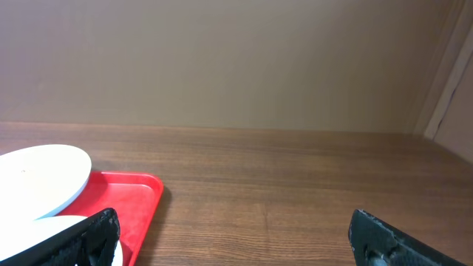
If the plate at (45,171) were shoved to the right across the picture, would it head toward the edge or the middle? The middle.
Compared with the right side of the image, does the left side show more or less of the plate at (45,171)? More.
